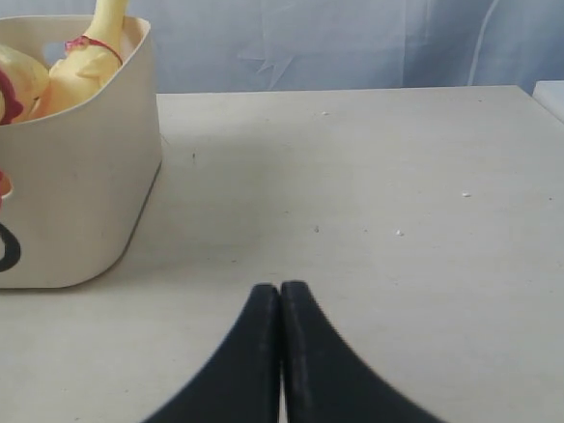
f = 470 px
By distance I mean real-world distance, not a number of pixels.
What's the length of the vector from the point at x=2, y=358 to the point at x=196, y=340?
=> About 5.0in.
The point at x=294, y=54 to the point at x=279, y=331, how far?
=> About 28.4in.
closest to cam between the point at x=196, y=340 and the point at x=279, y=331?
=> The point at x=279, y=331.
